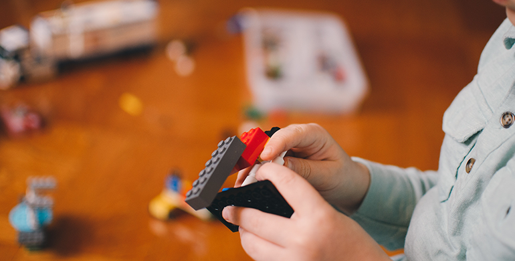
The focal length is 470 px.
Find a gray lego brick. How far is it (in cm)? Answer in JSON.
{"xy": [215, 172], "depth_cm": 31.3}
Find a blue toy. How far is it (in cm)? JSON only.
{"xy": [33, 213], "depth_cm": 52.5}
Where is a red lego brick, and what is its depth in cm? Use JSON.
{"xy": [252, 147], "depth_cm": 33.3}
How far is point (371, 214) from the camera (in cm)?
40.9
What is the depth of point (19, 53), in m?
0.71
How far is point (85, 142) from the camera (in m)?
0.66
